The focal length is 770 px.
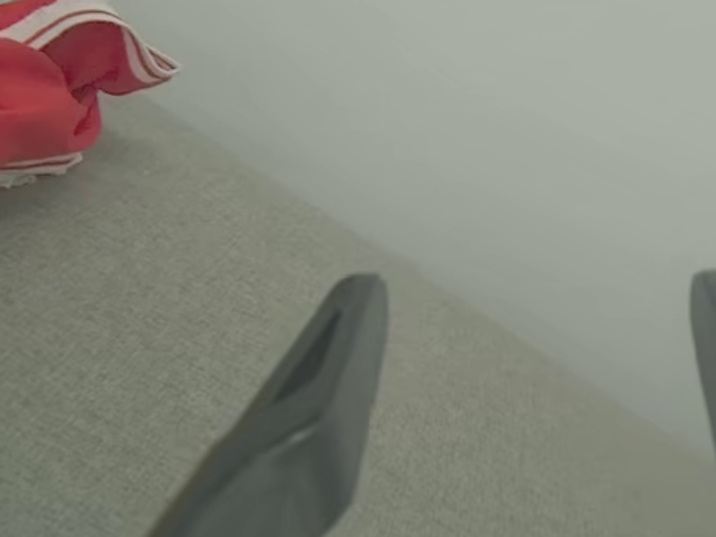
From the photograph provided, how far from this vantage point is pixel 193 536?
2.92 inches

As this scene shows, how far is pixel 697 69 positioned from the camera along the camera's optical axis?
0.56 metres

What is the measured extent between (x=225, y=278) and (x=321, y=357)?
29.1 cm

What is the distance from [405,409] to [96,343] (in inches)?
5.25

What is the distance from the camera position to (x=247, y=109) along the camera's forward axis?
67.4cm

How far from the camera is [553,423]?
429mm

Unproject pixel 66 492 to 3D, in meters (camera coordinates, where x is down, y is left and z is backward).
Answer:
(0.068, 0.086, -0.263)

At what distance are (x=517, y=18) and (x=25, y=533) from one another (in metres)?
0.48

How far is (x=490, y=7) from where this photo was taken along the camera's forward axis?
583mm

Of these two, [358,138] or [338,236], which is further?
[358,138]

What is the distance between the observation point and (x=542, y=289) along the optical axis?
0.67m

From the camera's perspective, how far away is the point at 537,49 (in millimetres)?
586

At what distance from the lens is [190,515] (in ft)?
0.25

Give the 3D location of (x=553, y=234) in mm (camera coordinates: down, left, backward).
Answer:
(-29, -165, -648)

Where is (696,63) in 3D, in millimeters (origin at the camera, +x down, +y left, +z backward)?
(-161, -258, -555)

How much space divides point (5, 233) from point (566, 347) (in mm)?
484

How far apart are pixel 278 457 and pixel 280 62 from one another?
1.969 feet

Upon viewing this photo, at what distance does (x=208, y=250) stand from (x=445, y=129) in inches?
11.80

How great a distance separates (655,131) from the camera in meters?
0.59
